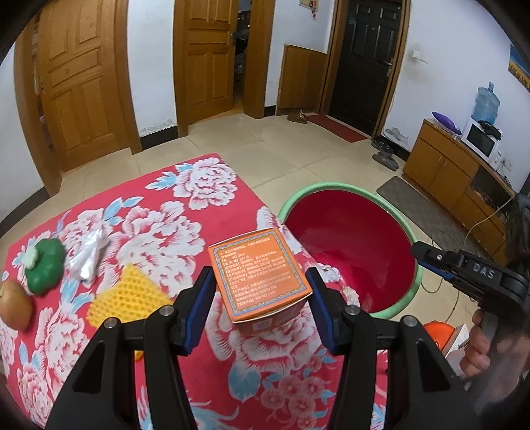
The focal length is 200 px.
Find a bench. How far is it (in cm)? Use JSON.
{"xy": [166, 215], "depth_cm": 26.3}
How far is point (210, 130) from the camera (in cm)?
178.0
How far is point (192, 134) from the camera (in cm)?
170.0
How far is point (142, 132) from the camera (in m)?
1.384
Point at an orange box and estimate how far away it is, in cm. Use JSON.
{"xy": [260, 275], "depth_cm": 10.2}
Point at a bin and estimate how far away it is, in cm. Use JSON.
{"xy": [351, 245], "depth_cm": 43.6}
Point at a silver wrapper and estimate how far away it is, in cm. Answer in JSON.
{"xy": [89, 255], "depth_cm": 17.8}
